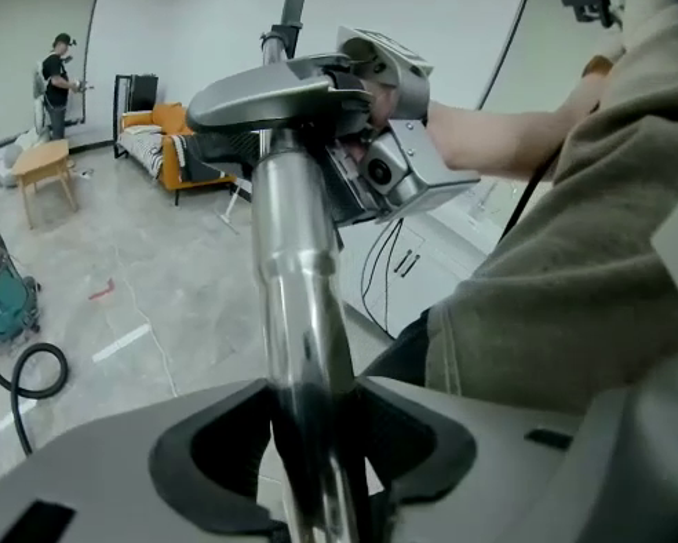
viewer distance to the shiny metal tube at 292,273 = 10.0 cm
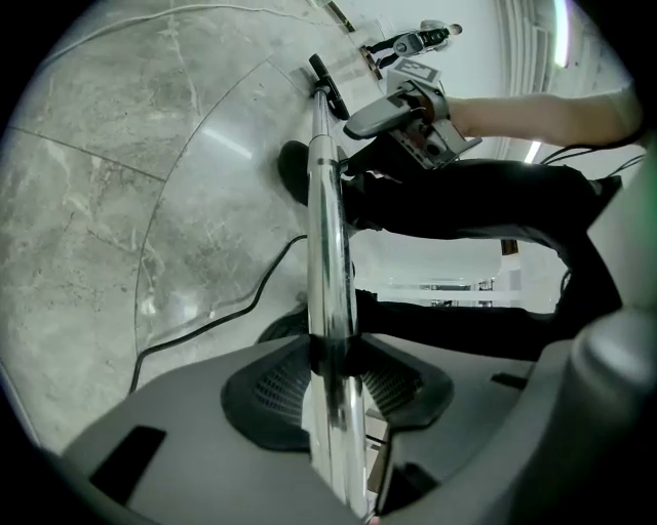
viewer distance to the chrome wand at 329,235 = 11.8 cm
